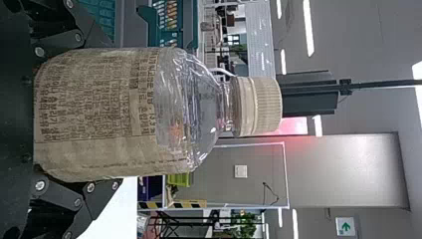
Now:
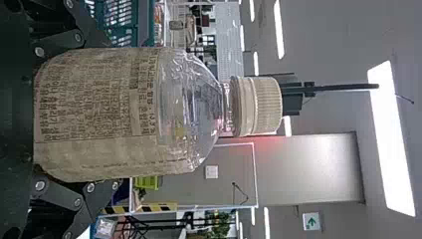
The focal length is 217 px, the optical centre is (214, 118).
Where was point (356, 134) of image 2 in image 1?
[398, 135]
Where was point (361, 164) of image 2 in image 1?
[404, 167]
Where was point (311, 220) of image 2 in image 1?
[344, 225]
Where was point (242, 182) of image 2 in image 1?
[271, 182]
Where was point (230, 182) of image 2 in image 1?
[260, 182]
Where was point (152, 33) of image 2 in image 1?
[196, 36]
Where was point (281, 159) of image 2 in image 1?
[313, 160]
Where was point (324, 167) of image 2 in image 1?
[361, 169]
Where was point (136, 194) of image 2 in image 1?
[169, 191]
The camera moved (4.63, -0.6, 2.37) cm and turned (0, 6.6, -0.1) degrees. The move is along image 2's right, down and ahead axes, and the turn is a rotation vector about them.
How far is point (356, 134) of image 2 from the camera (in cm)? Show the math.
Same point in image 1: (398, 135)
Lens distortion: small
Corrected for the turn = (398, 135) rotated by (0, -6.6, 0.1) degrees = (359, 134)
Parallax in x = 359 − 356 = 3 px, too small to triangulate
Estimated depth ≈ 230.2 cm
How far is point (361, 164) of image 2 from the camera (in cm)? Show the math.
Same point in image 1: (404, 167)
Lens distortion: small
Corrected for the turn = (404, 167) rotated by (0, -6.6, 0.1) degrees = (364, 163)
Parallax in x = 364 − 361 = 3 px, too small to triangulate
Estimated depth ≈ 223.6 cm
